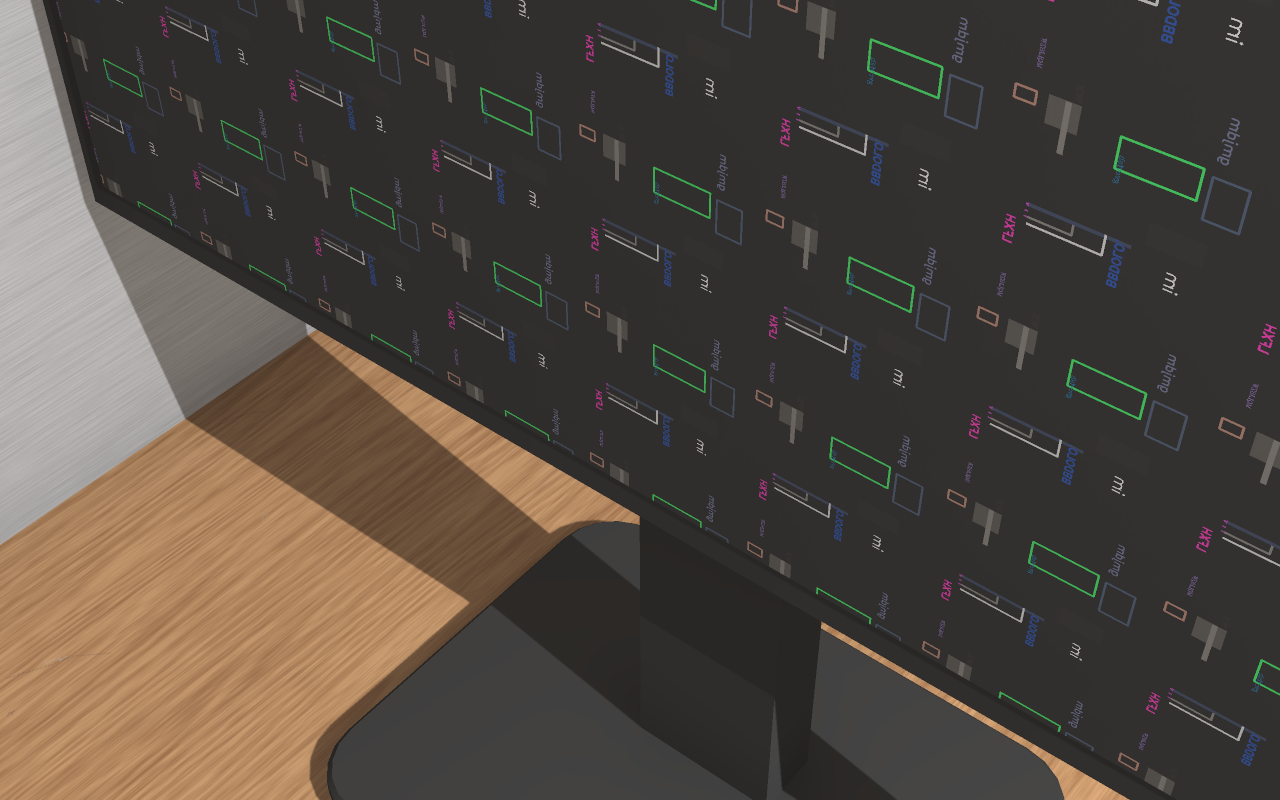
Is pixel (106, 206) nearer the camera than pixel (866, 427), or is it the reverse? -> Pixel (866, 427) is the nearer one.
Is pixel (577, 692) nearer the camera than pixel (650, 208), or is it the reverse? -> Pixel (650, 208) is the nearer one.
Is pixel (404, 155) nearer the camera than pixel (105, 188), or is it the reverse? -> Pixel (404, 155) is the nearer one.
